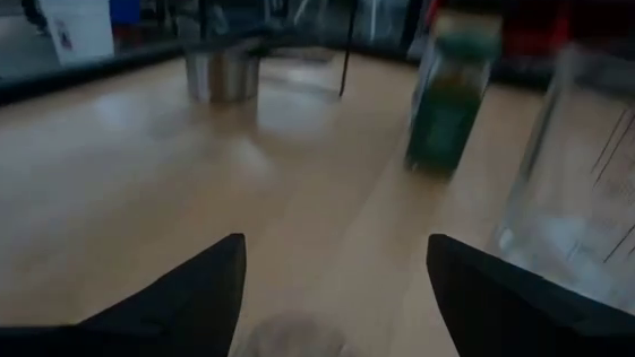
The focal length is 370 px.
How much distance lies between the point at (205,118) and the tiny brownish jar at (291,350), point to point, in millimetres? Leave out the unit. 266
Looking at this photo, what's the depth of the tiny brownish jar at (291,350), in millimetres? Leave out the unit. 160
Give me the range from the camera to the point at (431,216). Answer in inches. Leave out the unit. 10.3
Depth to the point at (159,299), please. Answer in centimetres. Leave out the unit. 6.5
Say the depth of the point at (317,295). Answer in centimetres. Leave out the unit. 18.8
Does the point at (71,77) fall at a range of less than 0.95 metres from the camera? yes
